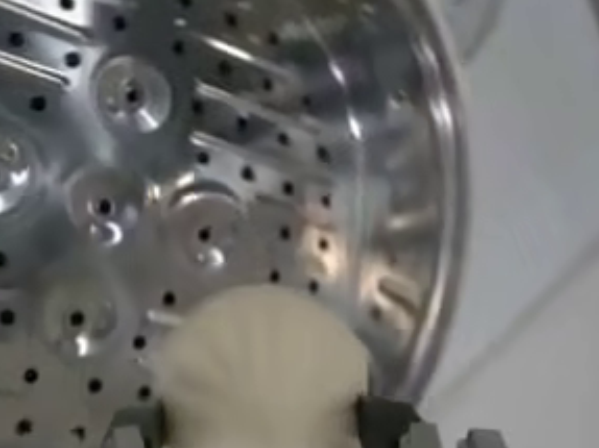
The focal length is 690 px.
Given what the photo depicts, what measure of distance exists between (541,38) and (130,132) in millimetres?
472

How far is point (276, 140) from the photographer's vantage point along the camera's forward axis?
0.351 metres

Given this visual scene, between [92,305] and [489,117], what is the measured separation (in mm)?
431

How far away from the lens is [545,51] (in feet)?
2.153

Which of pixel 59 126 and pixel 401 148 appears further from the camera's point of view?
pixel 401 148

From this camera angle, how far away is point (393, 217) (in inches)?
13.37

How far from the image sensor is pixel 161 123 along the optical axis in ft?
1.035

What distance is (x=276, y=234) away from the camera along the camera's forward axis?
1.139 ft

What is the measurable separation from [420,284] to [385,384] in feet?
0.163

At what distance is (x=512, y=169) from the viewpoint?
63.4 centimetres

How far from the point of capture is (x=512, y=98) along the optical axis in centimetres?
63.3

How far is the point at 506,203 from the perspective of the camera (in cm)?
63.1

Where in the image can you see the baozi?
(264, 378)

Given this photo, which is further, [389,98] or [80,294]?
[389,98]

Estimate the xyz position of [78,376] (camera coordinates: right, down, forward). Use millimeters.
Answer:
(-98, 68, 295)

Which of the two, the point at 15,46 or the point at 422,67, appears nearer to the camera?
the point at 15,46

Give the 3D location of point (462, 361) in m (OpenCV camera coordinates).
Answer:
(0.140, 0.120, 0.607)

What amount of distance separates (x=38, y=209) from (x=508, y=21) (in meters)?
0.485
